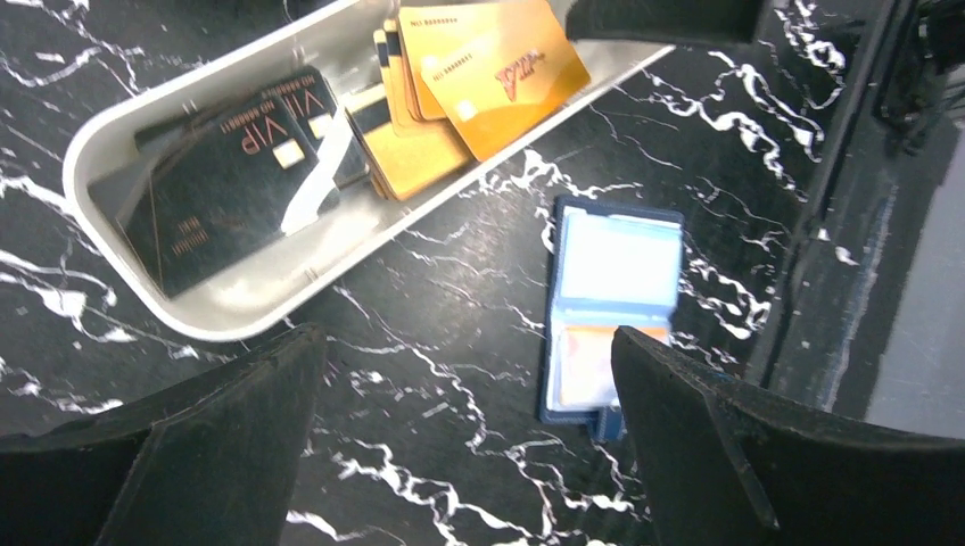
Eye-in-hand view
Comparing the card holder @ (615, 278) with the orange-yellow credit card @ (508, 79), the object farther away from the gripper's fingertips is the card holder.
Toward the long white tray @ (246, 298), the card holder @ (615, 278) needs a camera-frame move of 23 centimeters to the left, 1 centimeter down and 7 centimeters back.
